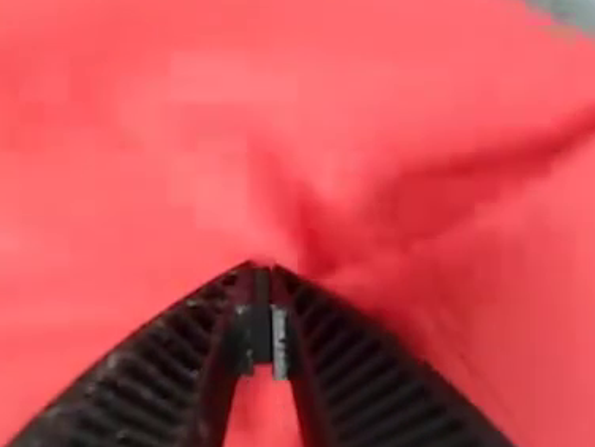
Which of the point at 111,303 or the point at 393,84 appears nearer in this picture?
the point at 393,84

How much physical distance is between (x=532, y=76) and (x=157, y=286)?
77 millimetres

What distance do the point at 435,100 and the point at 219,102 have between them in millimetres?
36

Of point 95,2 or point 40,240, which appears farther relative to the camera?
point 40,240

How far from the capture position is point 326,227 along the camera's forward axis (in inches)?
5.08

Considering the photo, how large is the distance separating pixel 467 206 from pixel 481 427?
0.044 metres

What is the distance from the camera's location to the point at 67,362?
14.3 centimetres

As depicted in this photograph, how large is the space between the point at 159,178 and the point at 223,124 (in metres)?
0.016

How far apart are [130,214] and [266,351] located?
3.5 cm

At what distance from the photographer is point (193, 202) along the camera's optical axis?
0.422 feet

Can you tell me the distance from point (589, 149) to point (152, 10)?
0.075 m

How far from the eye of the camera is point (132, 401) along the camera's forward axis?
97 millimetres

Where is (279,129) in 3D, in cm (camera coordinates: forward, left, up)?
(12.1, 0.3, 1.6)

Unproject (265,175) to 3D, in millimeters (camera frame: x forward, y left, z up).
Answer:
(125, 6, 8)

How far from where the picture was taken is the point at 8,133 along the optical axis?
0.405 feet

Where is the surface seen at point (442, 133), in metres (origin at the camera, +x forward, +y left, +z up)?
(0.119, -0.024, 0.015)

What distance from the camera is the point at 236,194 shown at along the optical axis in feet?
0.417

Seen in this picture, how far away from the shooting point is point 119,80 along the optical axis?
11.8 cm

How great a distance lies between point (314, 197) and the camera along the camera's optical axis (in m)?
0.126

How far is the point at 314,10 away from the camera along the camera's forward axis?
0.111 m
